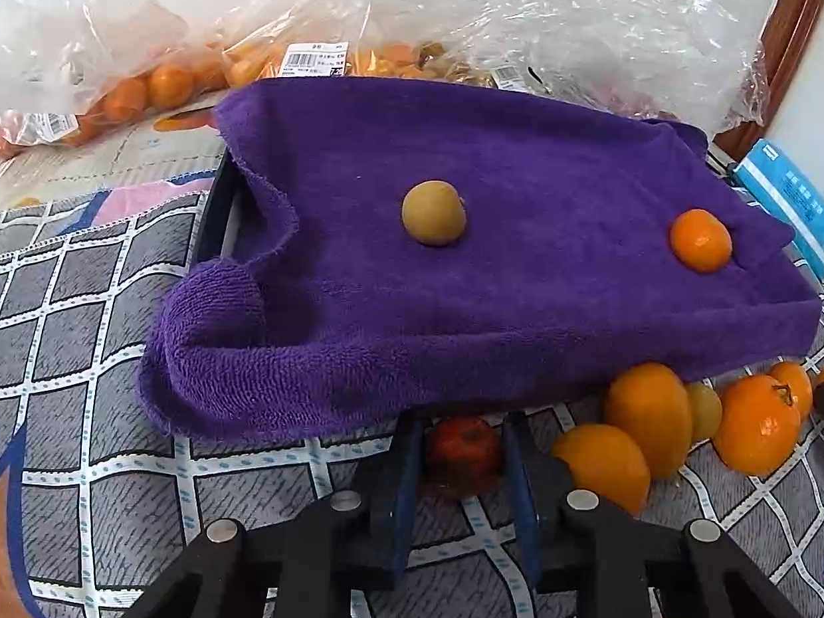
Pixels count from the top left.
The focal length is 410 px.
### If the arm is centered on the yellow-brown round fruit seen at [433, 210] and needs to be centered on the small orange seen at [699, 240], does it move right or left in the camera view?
right

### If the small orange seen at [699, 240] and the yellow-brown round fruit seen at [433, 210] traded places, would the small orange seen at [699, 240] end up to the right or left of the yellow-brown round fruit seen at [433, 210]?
left

